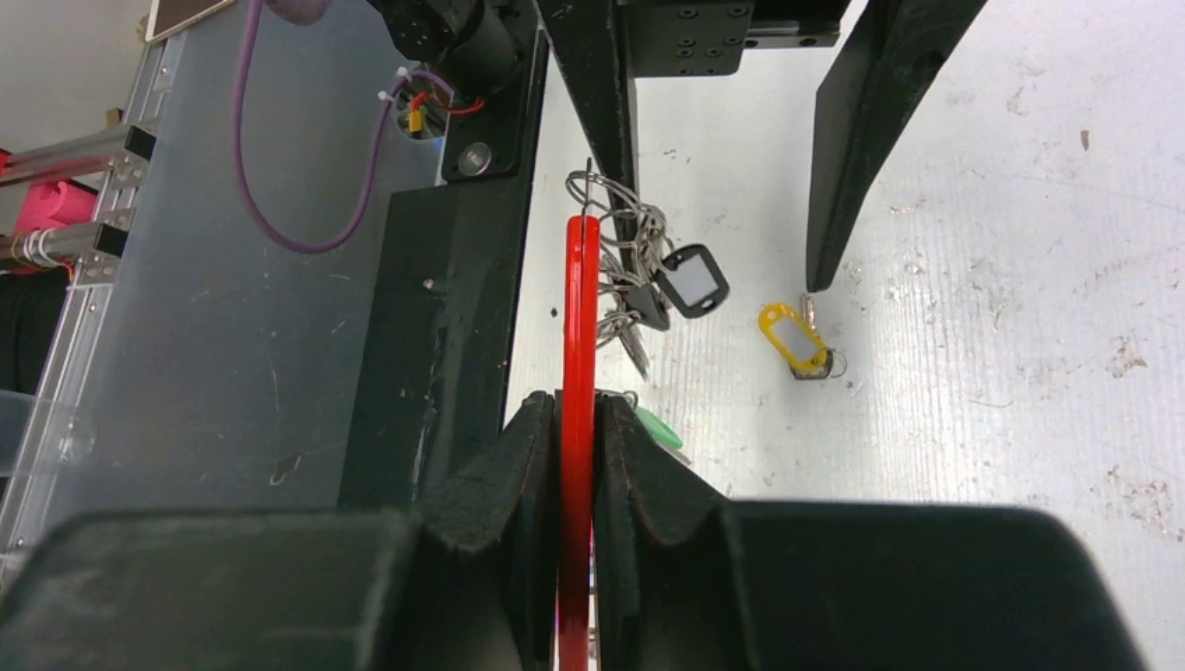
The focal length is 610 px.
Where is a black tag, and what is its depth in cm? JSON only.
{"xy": [693, 283], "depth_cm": 20.1}
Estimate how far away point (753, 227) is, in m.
0.390
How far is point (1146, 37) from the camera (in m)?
0.332
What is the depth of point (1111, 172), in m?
0.321
